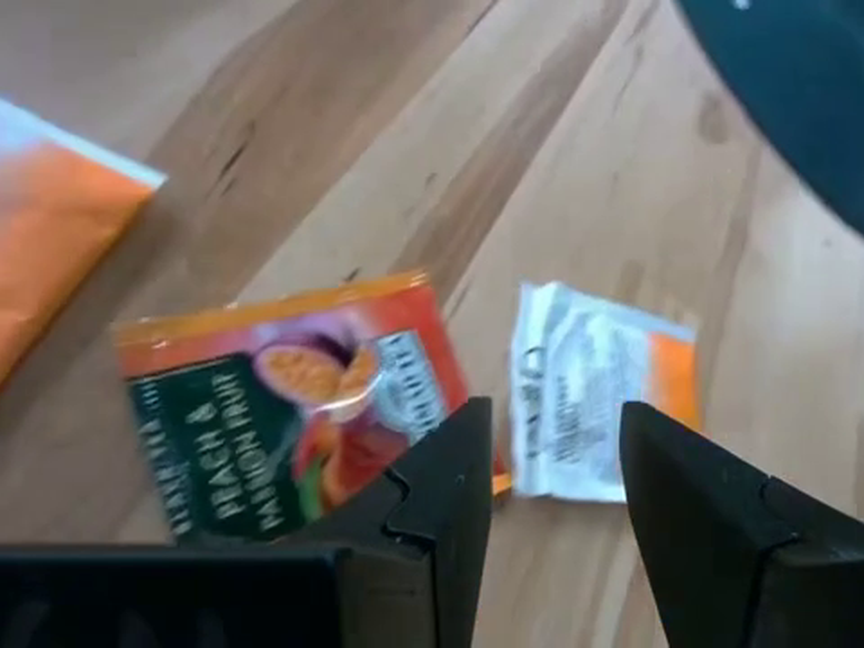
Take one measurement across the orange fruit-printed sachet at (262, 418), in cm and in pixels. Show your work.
Real span ≈ 7.7 cm
Edges: (141, 441), (464, 382)
Span in the image = sqrt((464 - 141)^2 + (441 - 382)^2) = 328 px
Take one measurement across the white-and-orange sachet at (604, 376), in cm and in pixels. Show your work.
Real span ≈ 6.8 cm
Edges: (604, 299), (604, 503)
Span in the image = 503 - 299 = 204 px
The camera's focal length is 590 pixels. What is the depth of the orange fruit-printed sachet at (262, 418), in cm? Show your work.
Depth = focal length * real span / span in the image = 590 * 7.7 / 328 = 13.9 cm
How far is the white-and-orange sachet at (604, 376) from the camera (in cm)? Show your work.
Depth = focal length * real span / span in the image = 590 * 6.8 / 204 = 19.7 cm
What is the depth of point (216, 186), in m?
0.15
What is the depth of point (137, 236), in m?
0.14
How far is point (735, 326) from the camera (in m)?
0.24
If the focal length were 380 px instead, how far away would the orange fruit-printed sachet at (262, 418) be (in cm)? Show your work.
Depth = focal length * real span / span in the image = 380 * 7.7 / 328 = 8.9 cm
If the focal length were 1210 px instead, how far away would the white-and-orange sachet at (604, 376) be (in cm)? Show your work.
Depth = focal length * real span / span in the image = 1210 * 6.8 / 204 = 40.3 cm
